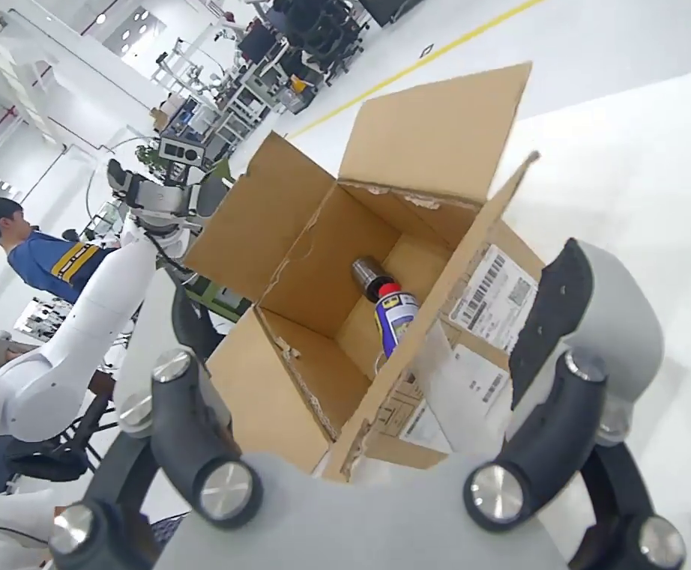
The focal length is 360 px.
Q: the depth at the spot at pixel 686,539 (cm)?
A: Somewhere near 22.3 cm.
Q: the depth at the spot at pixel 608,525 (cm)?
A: Somewhere near 6.5 cm.
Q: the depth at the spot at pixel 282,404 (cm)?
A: Somewhere near 37.0 cm.
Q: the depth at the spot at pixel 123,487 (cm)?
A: Somewhere near 7.4 cm.
